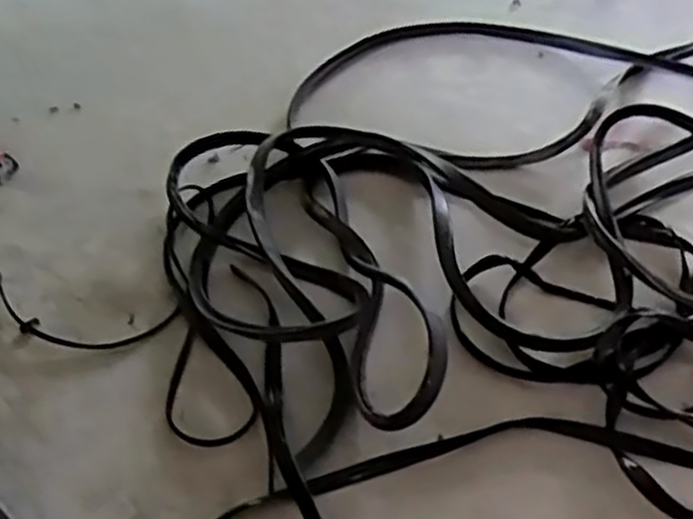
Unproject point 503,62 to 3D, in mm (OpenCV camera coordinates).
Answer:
(320, -402, 1619)

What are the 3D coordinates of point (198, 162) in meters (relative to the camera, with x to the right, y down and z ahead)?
(-0.253, -0.166, 1.373)

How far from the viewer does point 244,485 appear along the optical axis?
92.4cm

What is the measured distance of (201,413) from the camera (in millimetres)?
1003

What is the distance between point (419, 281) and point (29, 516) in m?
0.59

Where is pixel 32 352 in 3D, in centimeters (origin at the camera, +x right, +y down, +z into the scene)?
(-42.2, 12.6, 106.9)

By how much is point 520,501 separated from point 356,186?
0.64 meters

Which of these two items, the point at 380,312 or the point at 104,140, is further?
the point at 104,140

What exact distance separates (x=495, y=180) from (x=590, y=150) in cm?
17.5

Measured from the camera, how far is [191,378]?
1.04 m

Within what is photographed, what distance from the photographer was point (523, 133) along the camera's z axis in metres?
1.55

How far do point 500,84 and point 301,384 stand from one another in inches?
31.26

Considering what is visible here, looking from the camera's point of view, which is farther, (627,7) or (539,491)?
(627,7)

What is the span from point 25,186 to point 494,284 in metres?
0.80

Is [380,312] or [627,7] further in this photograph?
[627,7]

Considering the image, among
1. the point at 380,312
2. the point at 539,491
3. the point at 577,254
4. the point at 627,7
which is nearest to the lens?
the point at 539,491

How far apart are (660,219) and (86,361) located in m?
0.91

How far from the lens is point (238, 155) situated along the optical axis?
4.572 feet

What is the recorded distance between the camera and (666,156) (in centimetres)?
136.5

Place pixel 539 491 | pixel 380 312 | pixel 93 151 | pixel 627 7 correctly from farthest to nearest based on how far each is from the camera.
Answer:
pixel 627 7 → pixel 93 151 → pixel 380 312 → pixel 539 491

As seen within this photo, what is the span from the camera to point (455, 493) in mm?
917

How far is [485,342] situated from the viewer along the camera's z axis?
1.07m

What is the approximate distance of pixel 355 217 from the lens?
131.4 cm
